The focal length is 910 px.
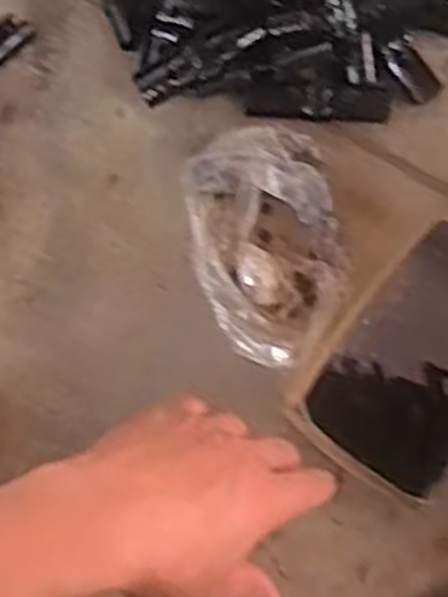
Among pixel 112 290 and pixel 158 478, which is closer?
pixel 158 478

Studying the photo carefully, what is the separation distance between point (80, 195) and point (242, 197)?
0.144 metres

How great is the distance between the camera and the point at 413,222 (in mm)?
812

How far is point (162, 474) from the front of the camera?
44.7cm

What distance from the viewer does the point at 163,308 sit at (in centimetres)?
77.8

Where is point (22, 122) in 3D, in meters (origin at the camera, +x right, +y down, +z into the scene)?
(-0.182, -0.159, 0.809)

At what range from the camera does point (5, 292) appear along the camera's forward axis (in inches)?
31.22

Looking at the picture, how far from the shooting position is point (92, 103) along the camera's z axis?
0.816 meters

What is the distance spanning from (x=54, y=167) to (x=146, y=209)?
0.093m

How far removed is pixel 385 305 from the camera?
78.7 cm

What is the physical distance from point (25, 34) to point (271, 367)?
0.373m

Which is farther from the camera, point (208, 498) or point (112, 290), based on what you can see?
point (112, 290)

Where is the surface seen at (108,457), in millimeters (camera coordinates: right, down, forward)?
(-54, 73, 445)

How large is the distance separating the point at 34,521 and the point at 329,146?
19.62 inches

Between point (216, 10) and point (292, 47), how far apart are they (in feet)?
0.259

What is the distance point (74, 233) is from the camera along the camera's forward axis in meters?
0.797

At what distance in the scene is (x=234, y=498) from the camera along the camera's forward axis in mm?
465

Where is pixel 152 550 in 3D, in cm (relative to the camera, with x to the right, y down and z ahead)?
(-3.2, 11.0, 42.8)

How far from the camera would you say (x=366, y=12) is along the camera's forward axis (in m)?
0.791

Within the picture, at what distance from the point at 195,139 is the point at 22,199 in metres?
0.162

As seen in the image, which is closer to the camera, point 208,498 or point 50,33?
point 208,498
